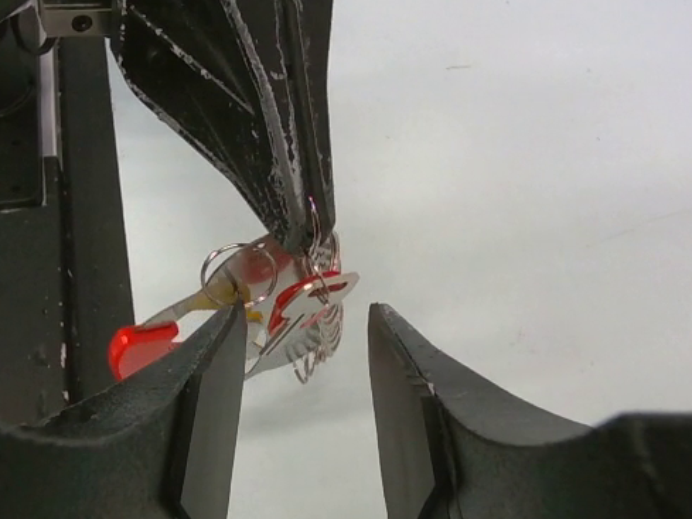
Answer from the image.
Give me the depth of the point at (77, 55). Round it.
0.44 m from the camera.
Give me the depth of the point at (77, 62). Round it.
0.43 m from the camera.
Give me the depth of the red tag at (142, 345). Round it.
0.17 m from the camera.
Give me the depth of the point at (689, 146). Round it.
0.54 m from the camera.
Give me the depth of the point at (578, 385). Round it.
0.39 m from the camera.
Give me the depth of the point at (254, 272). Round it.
0.16 m from the camera.
